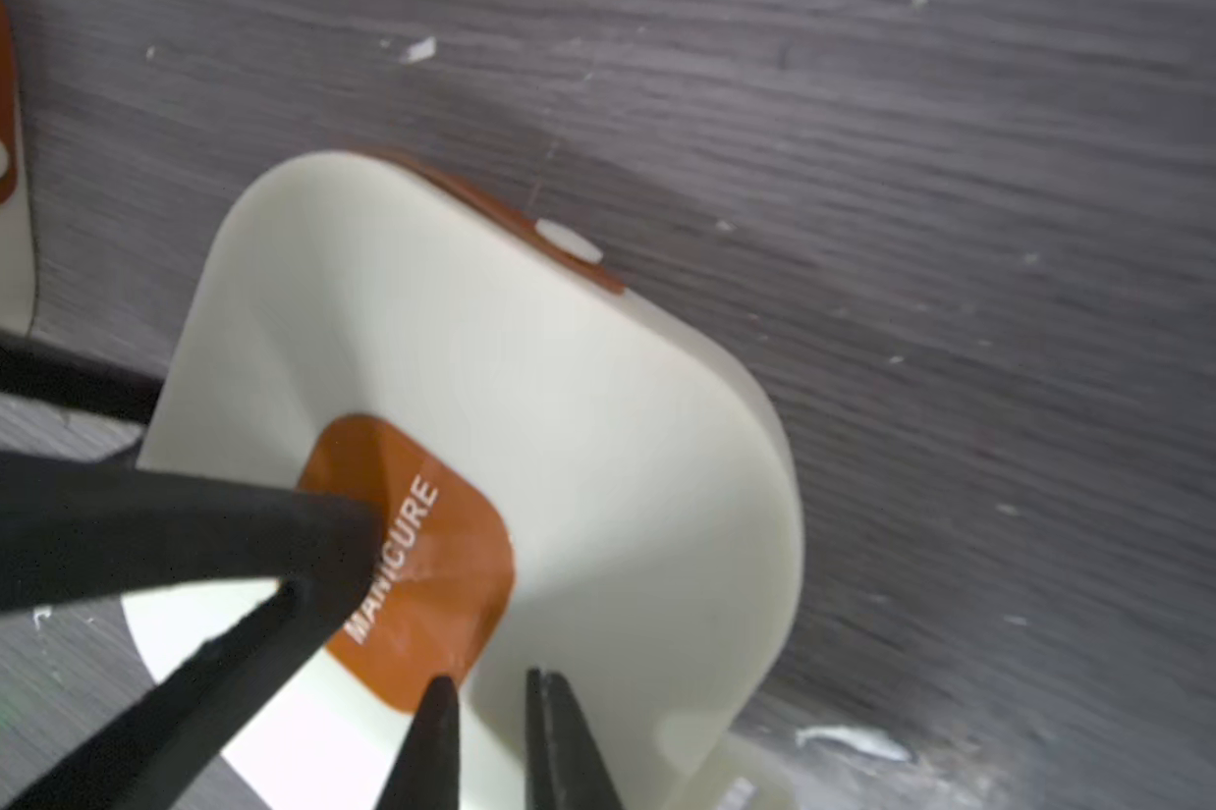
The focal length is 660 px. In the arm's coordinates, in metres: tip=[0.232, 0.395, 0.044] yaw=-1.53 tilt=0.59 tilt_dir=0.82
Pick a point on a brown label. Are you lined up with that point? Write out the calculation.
Brown label: at (415, 551)
Going straight down, the gripper lands at: (591, 613)
Gap right in the picture ≈ -0.017 m
Gap up in the picture ≈ 0.019 m
Picture right, in the arm's axes = (cos(yaw), sin(yaw)) = (cos(-1.53), sin(-1.53)) = (0.041, -0.999)
Picture up, in the arm's axes = (-sin(yaw), cos(yaw)) = (0.999, 0.041)
Move = gap right × picture right + gap up × picture up = -0.017 × (0.041, -0.999) + 0.019 × (0.999, 0.041) = (0.018, 0.018) m
New position = tip + move = (0.232, 0.395) + (0.018, 0.018) = (0.250, 0.413) m
Distance to move = √(0.018² + 0.018²) = 0.025 m
Lined up (within 0.02 m)? 0.025 ≥ 0.02, so no
